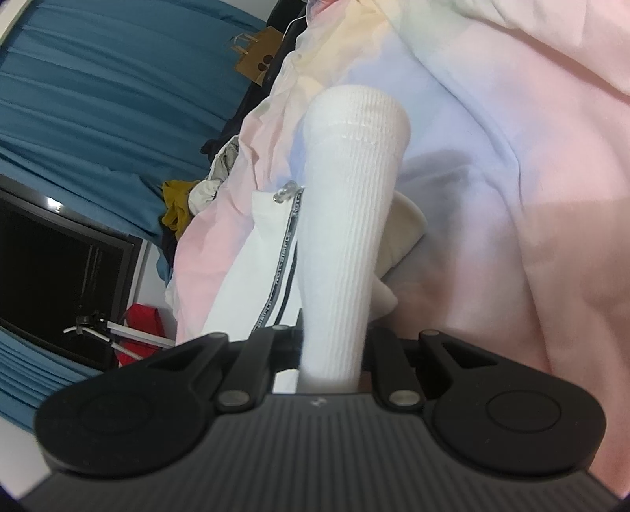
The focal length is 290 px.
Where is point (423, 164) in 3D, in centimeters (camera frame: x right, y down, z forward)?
(6.2, -4.9, 16.3)

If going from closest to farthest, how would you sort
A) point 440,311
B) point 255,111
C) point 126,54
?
point 440,311, point 255,111, point 126,54

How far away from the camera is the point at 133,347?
4.229ft

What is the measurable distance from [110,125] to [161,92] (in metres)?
0.344

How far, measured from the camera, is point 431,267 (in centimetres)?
13.7

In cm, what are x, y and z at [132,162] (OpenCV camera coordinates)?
(-101.8, -45.5, 130.3)

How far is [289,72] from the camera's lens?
0.471m

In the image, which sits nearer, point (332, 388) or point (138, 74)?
point (332, 388)

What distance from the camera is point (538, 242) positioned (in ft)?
0.291

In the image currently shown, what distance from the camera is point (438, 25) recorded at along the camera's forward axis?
158 millimetres

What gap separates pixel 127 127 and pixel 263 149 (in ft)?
4.566

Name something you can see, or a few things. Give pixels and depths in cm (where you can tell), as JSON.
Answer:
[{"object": "white ribbed sock", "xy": [346, 220]}, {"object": "duvet", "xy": [531, 177], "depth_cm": 9.7}, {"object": "white garment", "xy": [260, 252]}]

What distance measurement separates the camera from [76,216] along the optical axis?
1.363 metres

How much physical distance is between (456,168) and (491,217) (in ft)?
0.127

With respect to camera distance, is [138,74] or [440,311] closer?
[440,311]

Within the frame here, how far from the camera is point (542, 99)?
93 mm

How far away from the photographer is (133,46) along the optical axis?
1.120 meters

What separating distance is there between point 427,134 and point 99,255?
77.58 inches
